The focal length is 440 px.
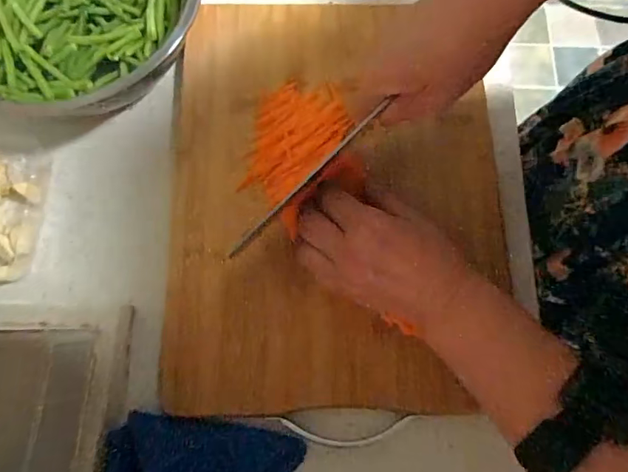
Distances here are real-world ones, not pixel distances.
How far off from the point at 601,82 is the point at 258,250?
0.300 m

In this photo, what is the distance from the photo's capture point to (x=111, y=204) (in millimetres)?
427

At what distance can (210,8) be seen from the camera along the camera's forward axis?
1.433 ft

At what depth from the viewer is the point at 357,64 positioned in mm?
420

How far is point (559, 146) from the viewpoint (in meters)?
0.360

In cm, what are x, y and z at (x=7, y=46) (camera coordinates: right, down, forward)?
(-29.0, -17.9, 39.4)

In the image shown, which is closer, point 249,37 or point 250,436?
point 250,436

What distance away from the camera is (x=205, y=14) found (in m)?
0.437

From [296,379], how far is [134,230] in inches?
8.14

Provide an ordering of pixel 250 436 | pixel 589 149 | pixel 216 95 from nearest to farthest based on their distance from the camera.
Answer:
pixel 589 149, pixel 250 436, pixel 216 95

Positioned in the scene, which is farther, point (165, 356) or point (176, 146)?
point (176, 146)

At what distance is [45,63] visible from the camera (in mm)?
391

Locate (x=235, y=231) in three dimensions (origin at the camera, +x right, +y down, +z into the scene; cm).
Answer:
(-7.0, -0.5, 39.0)

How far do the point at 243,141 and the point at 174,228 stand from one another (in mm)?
102

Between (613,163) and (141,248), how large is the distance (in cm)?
39.0

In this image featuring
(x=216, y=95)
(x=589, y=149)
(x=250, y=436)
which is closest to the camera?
(x=589, y=149)

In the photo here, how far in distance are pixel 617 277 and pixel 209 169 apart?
329mm

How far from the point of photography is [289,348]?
384 millimetres

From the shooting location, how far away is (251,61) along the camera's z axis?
428mm

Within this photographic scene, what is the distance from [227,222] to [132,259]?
0.104m

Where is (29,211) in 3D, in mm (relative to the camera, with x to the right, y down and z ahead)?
(-261, -23, 397)

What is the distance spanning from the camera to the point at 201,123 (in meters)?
0.419

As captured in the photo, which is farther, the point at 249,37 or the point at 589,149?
the point at 249,37
